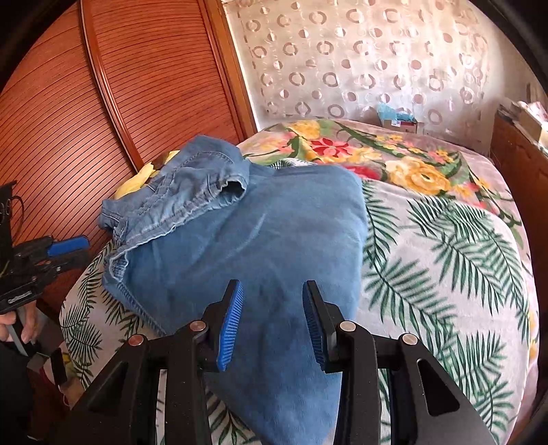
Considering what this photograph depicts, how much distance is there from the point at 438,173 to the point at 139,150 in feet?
4.06

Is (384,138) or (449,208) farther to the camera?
(384,138)

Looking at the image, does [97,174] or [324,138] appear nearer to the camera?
[97,174]

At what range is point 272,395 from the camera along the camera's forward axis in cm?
11.0

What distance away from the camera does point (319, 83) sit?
4.823 feet

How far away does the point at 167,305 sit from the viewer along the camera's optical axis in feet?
0.52

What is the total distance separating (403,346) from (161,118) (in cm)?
99.6

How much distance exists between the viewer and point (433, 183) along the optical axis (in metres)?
0.63

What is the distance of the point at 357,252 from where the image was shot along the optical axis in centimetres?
16.9

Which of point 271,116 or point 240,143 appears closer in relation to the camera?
point 240,143

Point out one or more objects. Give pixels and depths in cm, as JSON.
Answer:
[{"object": "floral blanket", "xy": [394, 161], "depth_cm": 77.8}]

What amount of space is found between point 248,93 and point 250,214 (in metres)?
2.16

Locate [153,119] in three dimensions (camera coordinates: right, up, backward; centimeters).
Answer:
(-49.8, 47.5, -68.5)

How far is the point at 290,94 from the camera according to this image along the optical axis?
1.67m

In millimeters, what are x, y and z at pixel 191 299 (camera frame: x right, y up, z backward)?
(-66, -54, -157)

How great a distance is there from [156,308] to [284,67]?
80.73 inches

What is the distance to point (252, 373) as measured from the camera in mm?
123

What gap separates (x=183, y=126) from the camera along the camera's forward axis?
2.705 ft
